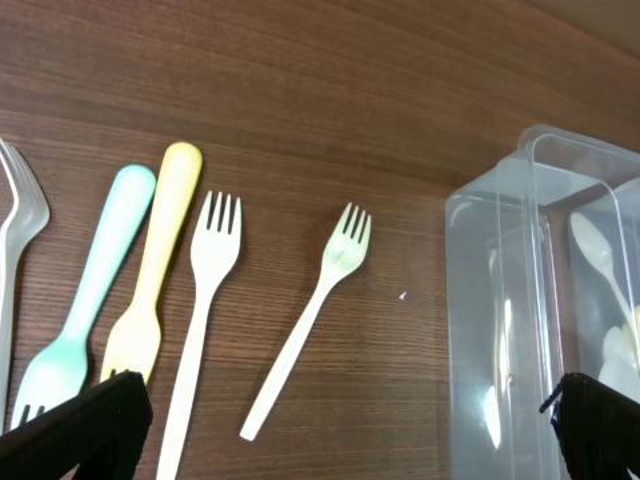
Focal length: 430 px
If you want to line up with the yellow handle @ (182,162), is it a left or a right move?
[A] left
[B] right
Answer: A
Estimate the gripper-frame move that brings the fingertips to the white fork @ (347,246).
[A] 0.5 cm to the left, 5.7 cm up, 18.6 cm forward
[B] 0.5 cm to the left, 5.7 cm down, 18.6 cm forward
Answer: B
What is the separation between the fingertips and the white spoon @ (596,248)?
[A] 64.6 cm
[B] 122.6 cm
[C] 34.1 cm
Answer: C
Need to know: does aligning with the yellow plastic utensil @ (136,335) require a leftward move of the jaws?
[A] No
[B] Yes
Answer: B
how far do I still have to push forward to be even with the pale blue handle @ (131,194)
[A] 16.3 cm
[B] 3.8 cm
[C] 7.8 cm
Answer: A
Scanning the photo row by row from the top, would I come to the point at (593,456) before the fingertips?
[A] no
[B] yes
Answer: A
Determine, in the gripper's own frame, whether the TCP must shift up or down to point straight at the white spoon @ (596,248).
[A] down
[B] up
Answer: A
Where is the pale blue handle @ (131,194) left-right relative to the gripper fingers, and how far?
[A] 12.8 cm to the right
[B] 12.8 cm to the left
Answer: B
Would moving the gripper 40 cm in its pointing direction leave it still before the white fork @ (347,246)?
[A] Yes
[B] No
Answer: B
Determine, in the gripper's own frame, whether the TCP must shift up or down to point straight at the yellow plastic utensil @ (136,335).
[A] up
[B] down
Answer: B
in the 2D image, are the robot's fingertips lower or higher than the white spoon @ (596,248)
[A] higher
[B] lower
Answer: B
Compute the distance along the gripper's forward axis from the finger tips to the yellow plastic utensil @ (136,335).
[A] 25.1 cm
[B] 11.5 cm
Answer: B
